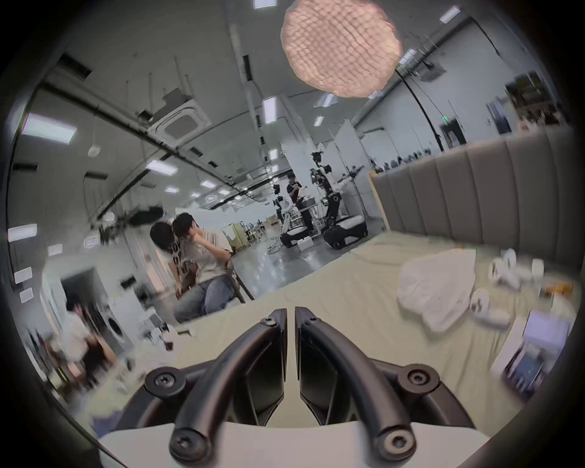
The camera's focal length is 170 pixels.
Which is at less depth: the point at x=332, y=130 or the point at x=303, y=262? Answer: the point at x=303, y=262
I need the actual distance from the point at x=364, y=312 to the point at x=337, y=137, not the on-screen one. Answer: ~3.21 metres
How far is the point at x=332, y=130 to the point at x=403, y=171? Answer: ~7.69 metres
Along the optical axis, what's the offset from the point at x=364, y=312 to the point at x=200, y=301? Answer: ~0.77 metres
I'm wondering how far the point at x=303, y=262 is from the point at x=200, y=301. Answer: ~1.79 metres
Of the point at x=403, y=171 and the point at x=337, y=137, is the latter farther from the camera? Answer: yes
